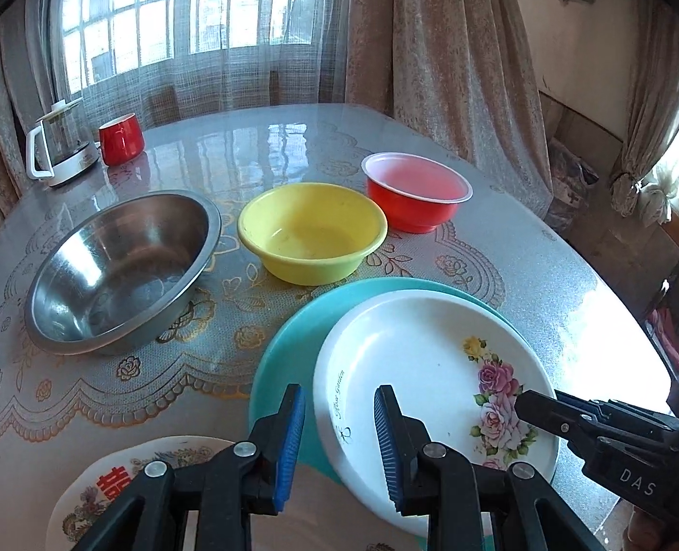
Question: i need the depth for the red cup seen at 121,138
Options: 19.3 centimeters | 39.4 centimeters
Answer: 39.4 centimeters

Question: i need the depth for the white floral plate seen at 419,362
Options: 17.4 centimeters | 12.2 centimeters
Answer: 17.4 centimeters

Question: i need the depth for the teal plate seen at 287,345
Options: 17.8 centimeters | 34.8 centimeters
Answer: 17.8 centimeters

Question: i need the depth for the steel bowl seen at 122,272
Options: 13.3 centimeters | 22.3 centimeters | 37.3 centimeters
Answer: 22.3 centimeters

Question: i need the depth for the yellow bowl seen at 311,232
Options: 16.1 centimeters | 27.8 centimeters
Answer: 27.8 centimeters

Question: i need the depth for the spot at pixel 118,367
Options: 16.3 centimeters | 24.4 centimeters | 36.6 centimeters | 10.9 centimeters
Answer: 16.3 centimeters

